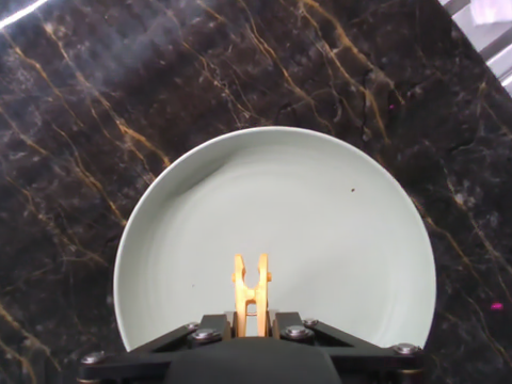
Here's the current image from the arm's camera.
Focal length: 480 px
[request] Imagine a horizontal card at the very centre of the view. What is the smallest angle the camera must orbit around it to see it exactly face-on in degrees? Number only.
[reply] 2
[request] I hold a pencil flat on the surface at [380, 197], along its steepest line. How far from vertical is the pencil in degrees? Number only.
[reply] 39
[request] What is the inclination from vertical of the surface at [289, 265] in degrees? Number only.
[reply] 90
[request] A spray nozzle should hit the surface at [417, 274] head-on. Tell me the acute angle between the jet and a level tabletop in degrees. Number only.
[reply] 37
